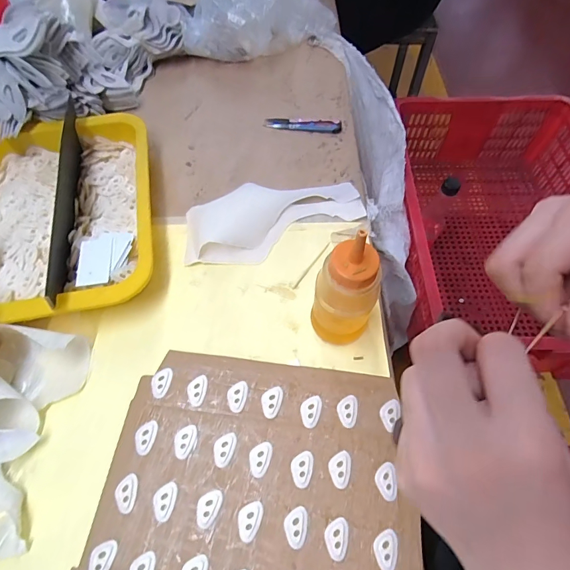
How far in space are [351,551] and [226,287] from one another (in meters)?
0.239

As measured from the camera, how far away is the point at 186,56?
551 mm

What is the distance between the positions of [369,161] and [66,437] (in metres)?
0.612

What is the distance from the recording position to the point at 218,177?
44.5cm

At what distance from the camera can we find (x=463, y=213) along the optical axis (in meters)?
0.887

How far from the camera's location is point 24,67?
39.9 cm

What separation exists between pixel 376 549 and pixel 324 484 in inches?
2.13

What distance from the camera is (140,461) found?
0.300m

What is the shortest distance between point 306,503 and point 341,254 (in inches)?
7.38

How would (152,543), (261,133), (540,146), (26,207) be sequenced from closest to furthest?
1. (152,543)
2. (26,207)
3. (261,133)
4. (540,146)

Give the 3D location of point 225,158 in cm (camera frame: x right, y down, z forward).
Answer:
(-7.2, -15.2, 45.8)

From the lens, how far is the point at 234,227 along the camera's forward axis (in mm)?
401

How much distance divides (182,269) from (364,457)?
23.9 centimetres

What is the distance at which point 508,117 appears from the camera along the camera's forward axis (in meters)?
0.874

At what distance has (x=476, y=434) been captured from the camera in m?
0.144

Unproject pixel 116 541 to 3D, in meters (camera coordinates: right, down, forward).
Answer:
(-0.121, 0.183, 0.273)

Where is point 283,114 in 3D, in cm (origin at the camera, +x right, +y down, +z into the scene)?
(-0.2, -22.5, 50.0)

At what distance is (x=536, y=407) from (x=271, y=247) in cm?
28.8

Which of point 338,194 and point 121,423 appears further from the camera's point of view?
point 338,194

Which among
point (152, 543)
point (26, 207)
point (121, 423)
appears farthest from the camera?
point (26, 207)

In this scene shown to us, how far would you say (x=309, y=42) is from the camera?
56.5cm

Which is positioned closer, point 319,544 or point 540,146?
point 319,544

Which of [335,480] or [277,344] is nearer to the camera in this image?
[335,480]
